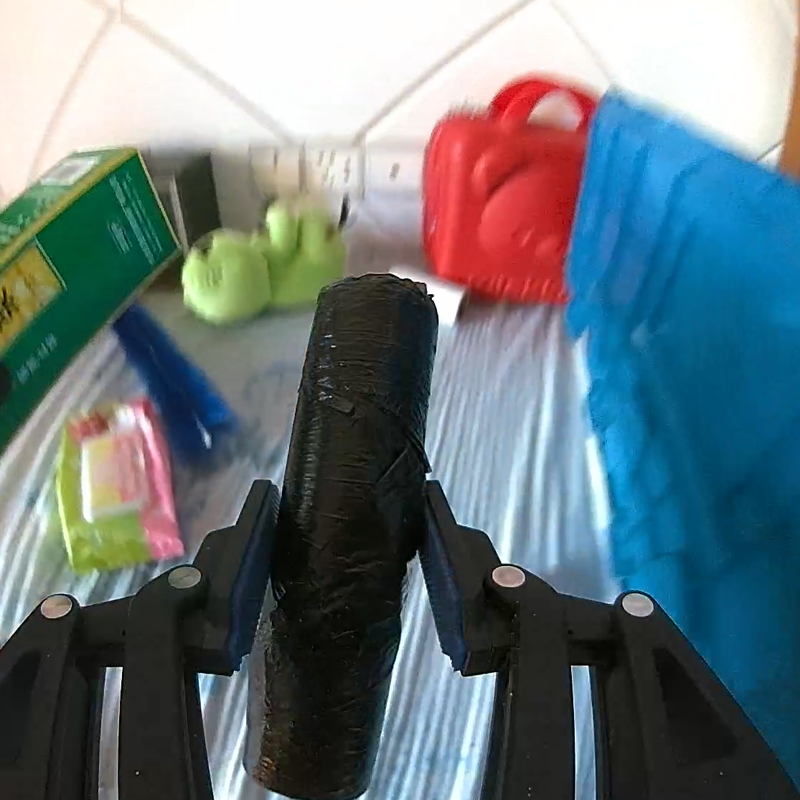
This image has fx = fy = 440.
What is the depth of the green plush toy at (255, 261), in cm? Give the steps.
Real size ≈ 19.3 cm
Edge pixels: (181, 278), (343, 243)
Apparent size = √((343 - 181)² + (278 - 243)²) = 166 px
Distance = focal length × real size / apparent size = 440 × 19.3 / 166 = 51.2 cm
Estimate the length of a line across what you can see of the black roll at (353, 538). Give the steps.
Real size ≈ 3.5 cm
Edge pixels: (277, 524), (416, 550)
Apparent size = √((416 - 277)² + (550 - 524)²) = 141 px
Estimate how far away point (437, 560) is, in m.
0.09
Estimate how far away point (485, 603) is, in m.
0.07
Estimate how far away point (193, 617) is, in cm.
6.9
